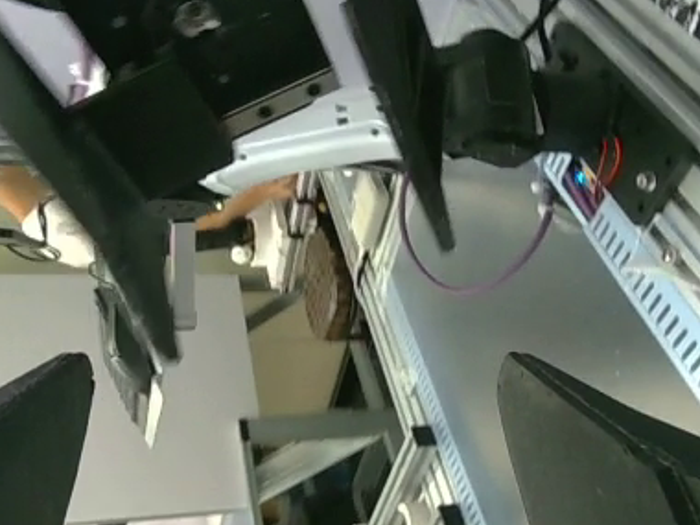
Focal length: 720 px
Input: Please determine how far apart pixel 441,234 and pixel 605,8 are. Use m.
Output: 0.450 m or so.
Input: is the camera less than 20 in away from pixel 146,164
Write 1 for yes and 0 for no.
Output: 1
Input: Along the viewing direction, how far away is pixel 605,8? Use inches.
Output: It's roughly 23.1 in from the lens.
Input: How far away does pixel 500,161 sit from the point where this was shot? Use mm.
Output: 528 mm.
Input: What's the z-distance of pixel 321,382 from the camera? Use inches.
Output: The depth is 140.6 in.
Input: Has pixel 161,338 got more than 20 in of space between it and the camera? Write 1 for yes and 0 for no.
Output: 0
